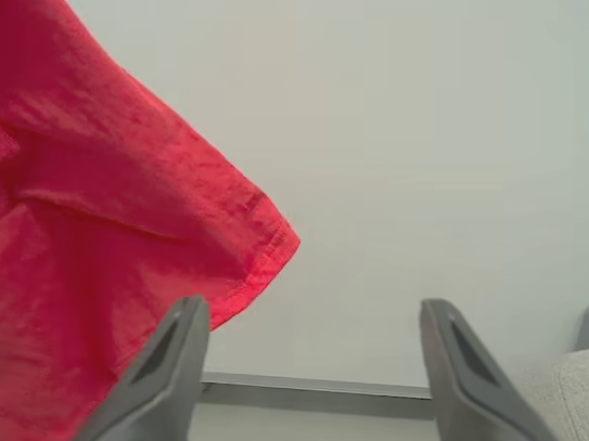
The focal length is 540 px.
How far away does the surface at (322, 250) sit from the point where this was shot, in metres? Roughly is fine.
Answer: 0.67 m
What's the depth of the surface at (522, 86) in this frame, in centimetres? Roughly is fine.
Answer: 58 cm
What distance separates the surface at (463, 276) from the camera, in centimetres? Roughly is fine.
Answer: 67 cm
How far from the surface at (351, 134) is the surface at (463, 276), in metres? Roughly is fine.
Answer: 0.23 m
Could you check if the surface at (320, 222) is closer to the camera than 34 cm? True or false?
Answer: False
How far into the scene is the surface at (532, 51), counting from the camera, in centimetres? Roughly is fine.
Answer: 56 cm
